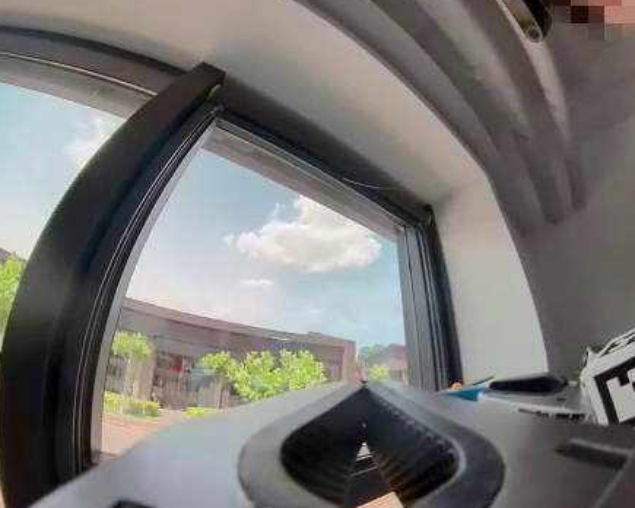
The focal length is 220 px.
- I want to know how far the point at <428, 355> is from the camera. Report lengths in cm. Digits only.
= 57.8
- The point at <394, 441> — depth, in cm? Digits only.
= 6.7
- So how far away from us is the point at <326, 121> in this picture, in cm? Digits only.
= 62.5
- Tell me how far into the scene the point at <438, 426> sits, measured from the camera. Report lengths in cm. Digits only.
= 5.2
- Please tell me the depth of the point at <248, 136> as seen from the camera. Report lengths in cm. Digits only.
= 59.8
